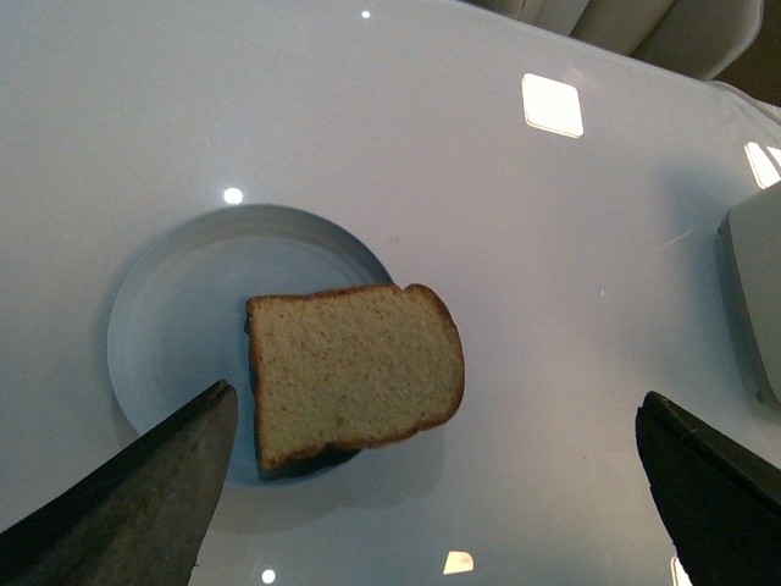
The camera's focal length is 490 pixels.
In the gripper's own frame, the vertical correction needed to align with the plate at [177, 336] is 113 millimetres down.
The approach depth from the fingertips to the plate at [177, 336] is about 190 millimetres.
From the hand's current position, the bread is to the left.
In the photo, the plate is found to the left of the gripper.
